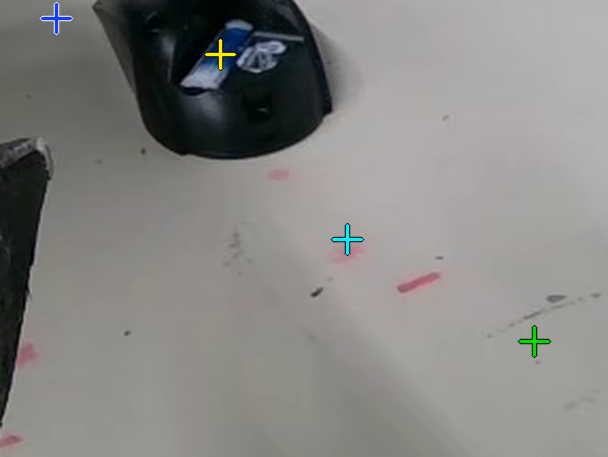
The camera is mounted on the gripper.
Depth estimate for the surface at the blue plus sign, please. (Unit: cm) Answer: The depth is 31.7 cm.
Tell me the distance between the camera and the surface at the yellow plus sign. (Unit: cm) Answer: It's roughly 24.5 cm from the lens.
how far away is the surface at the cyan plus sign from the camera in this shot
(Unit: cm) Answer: I'd estimate 22.4 cm.
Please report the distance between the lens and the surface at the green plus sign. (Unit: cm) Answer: Maybe 19.8 cm.
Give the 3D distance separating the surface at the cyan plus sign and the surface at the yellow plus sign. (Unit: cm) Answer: They're about 6.8 cm apart.
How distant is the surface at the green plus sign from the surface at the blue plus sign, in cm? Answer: That's roughly 21.7 cm.
